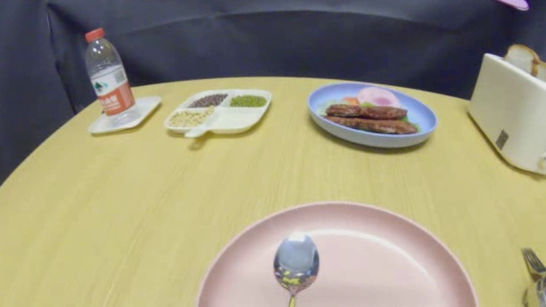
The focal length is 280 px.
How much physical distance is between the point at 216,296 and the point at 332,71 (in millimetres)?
664

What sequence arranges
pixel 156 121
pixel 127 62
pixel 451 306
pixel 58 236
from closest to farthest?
pixel 451 306, pixel 58 236, pixel 156 121, pixel 127 62

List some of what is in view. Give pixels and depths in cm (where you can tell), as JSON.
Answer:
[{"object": "table", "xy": [95, 224], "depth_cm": 25.4}, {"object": "water bottle", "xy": [108, 77]}, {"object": "cream toaster", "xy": [525, 113]}, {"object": "pink plate", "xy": [405, 275], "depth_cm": 17.9}]

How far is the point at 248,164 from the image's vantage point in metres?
0.34

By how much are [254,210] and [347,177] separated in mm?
116

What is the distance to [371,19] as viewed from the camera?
1.925 ft

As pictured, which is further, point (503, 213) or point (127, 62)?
point (127, 62)

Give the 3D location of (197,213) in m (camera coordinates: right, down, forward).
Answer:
(-0.076, 0.066, 0.264)

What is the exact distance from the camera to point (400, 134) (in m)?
0.34

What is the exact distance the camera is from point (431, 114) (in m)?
0.39

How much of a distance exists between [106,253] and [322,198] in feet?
0.76

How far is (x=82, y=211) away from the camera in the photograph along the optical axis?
27.6 centimetres

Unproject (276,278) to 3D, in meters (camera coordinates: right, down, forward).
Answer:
(0.002, 0.106, 0.187)

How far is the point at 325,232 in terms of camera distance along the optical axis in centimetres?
22.2

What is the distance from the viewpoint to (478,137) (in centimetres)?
39.7

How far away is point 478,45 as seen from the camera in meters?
0.54

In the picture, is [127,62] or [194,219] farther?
[127,62]

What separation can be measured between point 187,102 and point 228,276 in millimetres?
383
